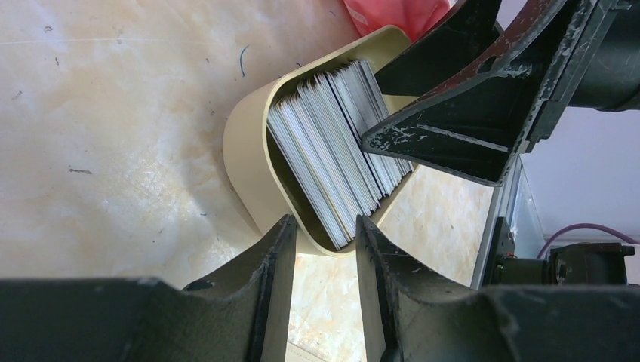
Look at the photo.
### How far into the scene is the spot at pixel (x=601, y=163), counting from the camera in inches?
~23.7 in

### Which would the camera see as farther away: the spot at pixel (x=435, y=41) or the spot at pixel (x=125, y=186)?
The spot at pixel (x=435, y=41)

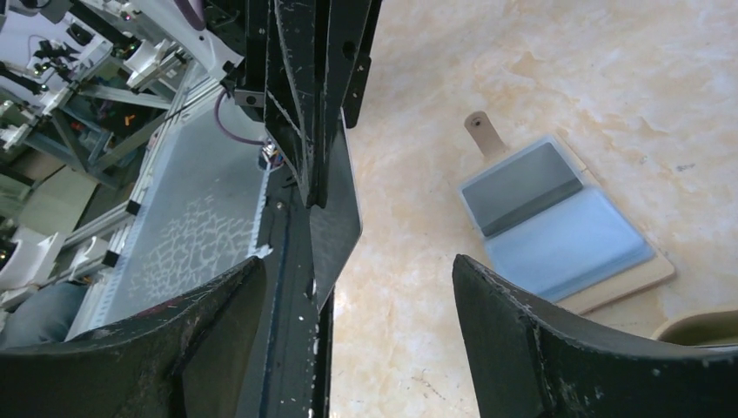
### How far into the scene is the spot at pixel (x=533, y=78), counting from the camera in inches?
~15.1 in

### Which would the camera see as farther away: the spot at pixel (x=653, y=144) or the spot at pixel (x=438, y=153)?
The spot at pixel (x=438, y=153)

